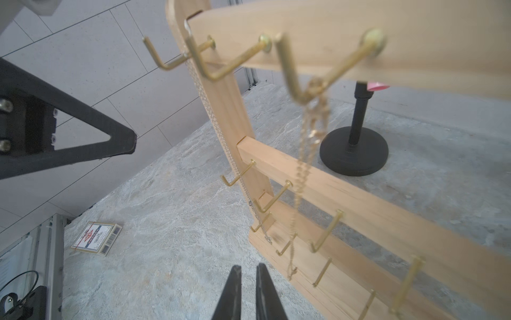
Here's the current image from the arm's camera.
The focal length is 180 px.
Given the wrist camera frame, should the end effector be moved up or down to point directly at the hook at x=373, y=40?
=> up
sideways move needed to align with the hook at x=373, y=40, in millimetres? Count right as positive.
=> 34
